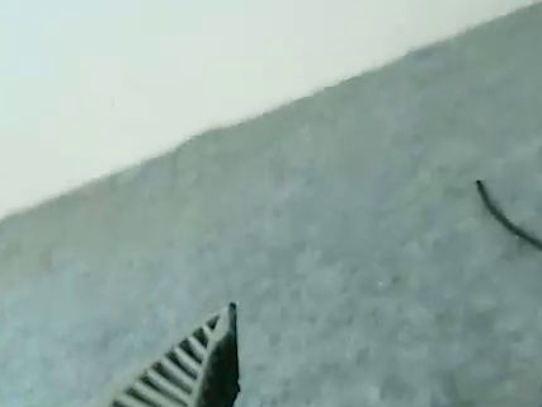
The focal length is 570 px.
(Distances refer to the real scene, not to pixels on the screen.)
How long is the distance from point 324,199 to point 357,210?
0.090ft

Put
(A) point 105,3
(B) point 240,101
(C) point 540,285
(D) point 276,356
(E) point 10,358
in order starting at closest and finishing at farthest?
(C) point 540,285 < (D) point 276,356 < (E) point 10,358 < (A) point 105,3 < (B) point 240,101

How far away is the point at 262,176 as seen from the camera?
404mm

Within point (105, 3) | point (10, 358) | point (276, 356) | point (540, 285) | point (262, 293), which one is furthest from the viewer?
point (105, 3)

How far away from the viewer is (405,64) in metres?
0.435

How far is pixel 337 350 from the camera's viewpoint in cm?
27.6

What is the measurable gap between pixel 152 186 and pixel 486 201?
25.4 centimetres

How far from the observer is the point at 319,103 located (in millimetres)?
442

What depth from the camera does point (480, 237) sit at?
0.290 m

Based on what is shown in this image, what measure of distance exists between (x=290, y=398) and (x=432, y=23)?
0.334 meters

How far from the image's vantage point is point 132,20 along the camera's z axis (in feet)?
1.465

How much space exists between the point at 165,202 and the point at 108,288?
0.253 feet

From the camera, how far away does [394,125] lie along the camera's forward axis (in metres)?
0.386

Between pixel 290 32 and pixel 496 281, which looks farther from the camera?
pixel 290 32

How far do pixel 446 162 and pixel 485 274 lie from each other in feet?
0.291

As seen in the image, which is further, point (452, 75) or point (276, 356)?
point (452, 75)

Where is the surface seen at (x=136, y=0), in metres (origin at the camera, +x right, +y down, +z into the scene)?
(-0.100, -0.151, 0.439)

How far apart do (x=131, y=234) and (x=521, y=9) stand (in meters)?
0.330

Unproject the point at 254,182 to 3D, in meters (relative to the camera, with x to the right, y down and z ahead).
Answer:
(-0.011, -0.015, 0.401)

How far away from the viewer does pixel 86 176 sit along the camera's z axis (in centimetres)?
51.5

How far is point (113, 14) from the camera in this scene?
0.442 meters

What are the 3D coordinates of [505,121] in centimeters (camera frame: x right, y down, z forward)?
(14.3, -5.0, 34.4)
